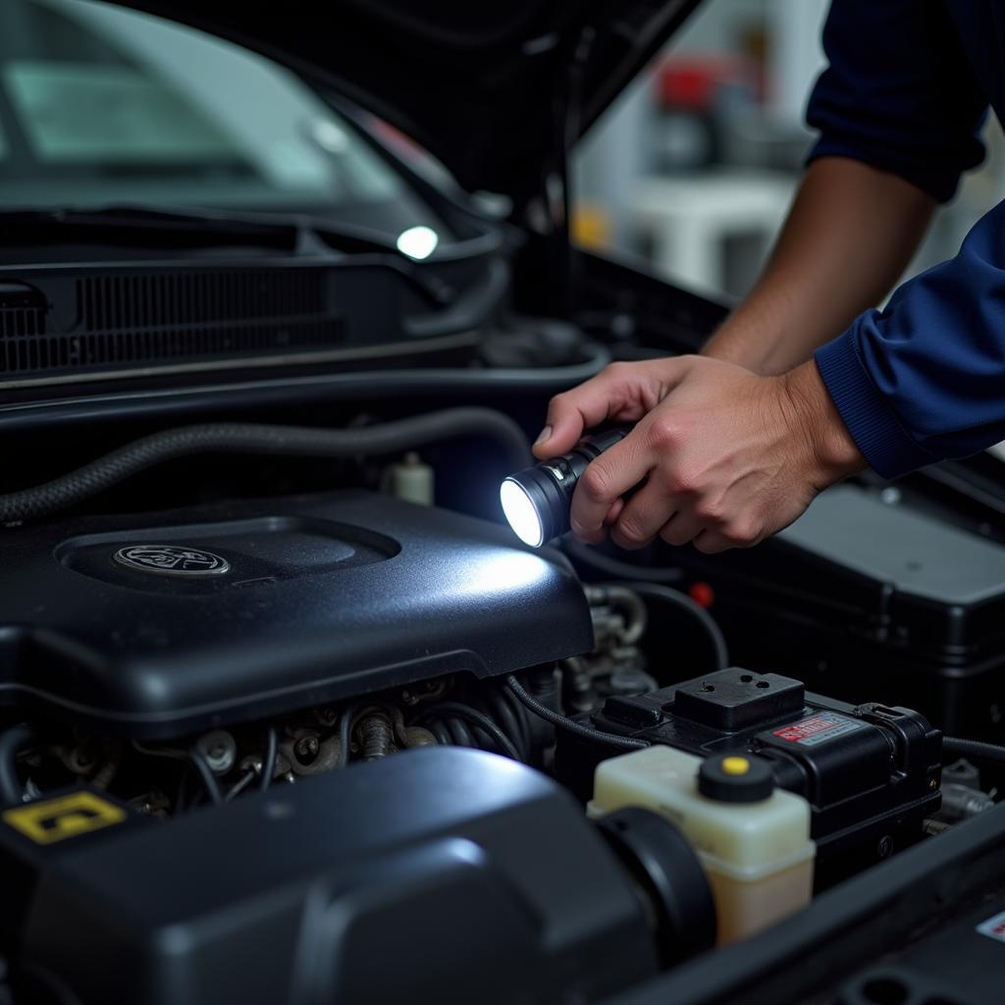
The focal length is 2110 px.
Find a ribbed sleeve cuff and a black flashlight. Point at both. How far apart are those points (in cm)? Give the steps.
Ribbed sleeve cuff: at (889, 164), depth ≈ 170.1 cm
Black flashlight: at (551, 489), depth ≈ 136.3 cm
Gap across the image ≈ 38.5 cm
Depth gap = 170.1 − 136.3 = 33.8 cm
Distance = √(gap across the image² + depth gap²) = √(38.5² + 33.8²) = 51.2 cm
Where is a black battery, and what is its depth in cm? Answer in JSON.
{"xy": [797, 746], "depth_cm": 121.8}
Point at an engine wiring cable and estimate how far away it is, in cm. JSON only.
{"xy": [570, 722], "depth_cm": 127.4}
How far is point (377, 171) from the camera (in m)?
2.066
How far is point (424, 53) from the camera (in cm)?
175.7
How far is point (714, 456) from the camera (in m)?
1.360
